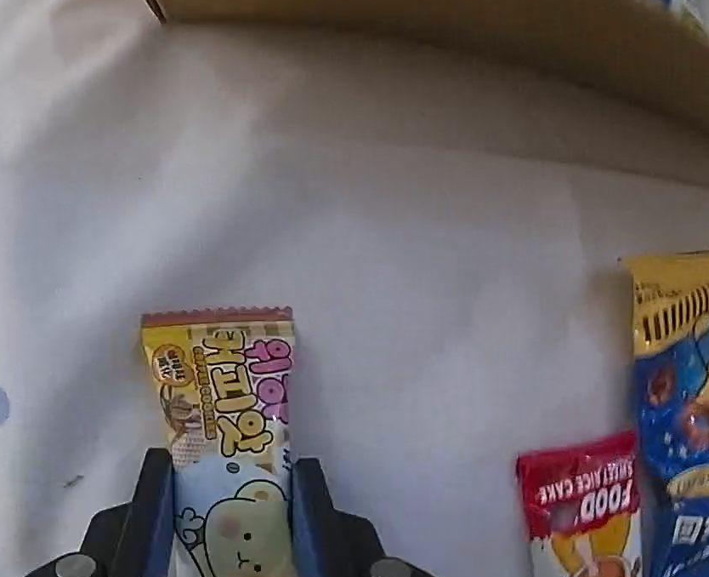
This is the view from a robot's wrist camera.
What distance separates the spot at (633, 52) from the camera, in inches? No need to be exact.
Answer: Approximately 5 in.
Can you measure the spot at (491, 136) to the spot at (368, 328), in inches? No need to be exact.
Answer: Approximately 3 in.
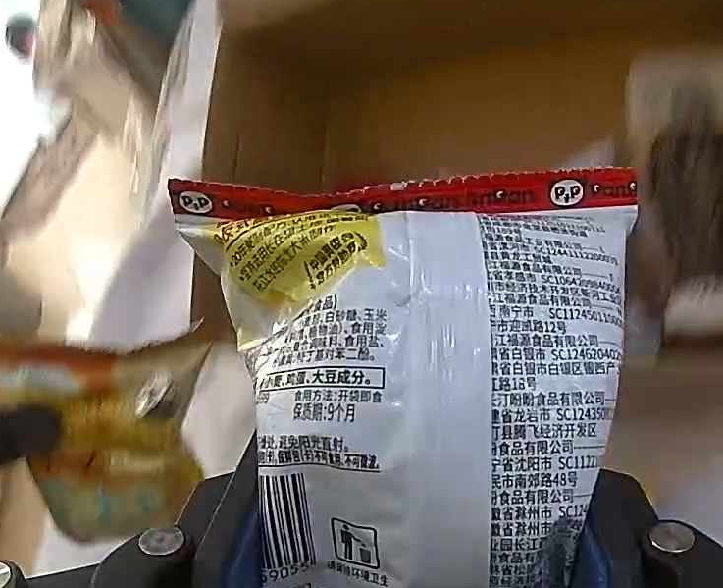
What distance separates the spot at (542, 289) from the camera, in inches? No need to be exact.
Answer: Approximately 4 in.
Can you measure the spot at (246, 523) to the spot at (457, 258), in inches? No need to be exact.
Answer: Approximately 2 in.
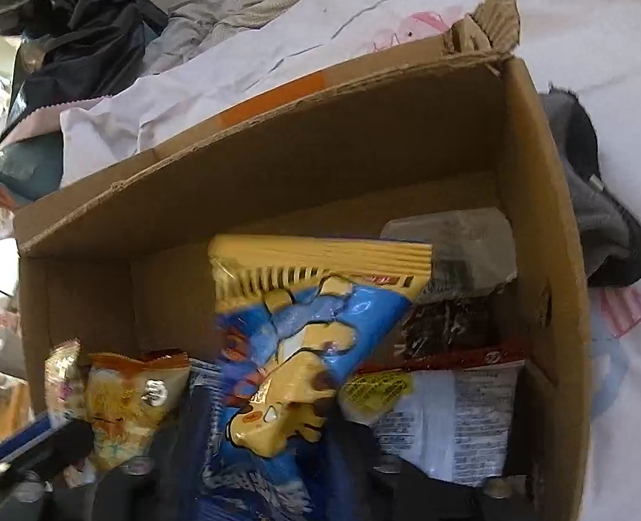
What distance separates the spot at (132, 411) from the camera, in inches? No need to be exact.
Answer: Approximately 7 in.
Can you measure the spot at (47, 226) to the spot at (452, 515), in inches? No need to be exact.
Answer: Approximately 11 in.
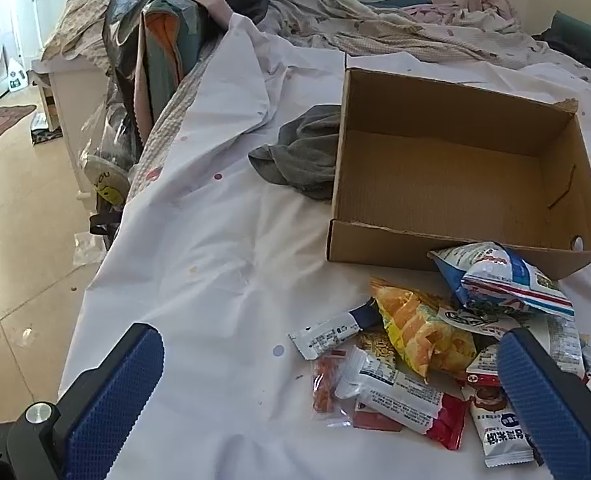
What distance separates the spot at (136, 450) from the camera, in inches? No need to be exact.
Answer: Approximately 9 in.
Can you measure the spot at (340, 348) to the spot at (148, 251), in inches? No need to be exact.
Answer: Approximately 9 in.
